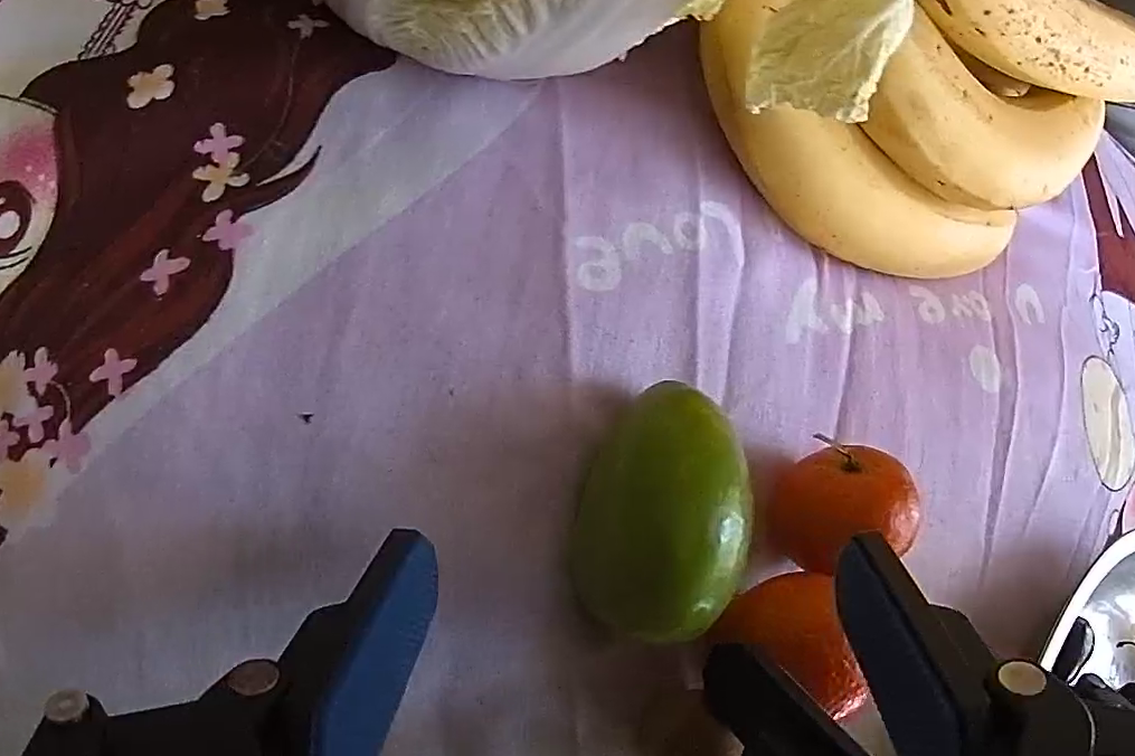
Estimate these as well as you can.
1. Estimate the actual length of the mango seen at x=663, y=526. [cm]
Approximately 5.2 centimetres.
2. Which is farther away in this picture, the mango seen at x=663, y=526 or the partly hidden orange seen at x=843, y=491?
The partly hidden orange.
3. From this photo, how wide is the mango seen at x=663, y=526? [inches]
Approximately 1.4 inches.
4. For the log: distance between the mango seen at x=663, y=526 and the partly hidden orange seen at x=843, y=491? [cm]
Approximately 5.3 centimetres.
